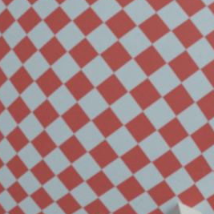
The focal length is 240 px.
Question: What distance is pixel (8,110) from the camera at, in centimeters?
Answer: 22.0 cm

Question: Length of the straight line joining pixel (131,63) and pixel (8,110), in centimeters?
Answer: 12.3 cm

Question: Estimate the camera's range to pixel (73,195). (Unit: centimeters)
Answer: 21.7 cm

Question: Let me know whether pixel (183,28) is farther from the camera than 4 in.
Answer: yes

